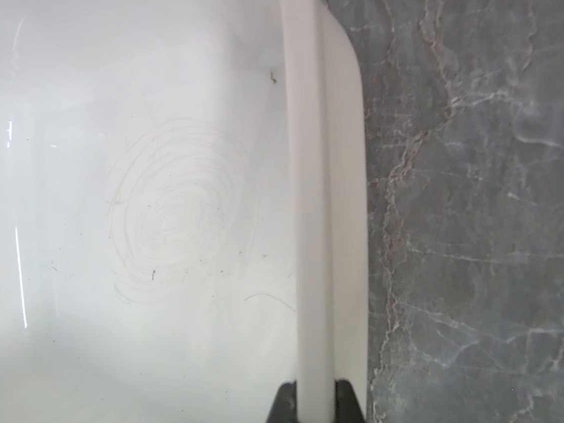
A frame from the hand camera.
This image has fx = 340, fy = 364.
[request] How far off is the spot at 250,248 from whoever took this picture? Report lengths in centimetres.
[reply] Depth: 16.2 centimetres.
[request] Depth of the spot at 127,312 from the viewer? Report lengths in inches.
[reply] The spot at 127,312 sits about 8.2 inches away.
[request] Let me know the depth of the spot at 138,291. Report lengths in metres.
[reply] About 0.205 metres.
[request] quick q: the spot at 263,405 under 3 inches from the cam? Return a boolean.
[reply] false
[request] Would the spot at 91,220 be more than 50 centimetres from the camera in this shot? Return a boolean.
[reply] false
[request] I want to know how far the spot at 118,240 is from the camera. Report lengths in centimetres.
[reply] Its depth is about 21.0 centimetres.
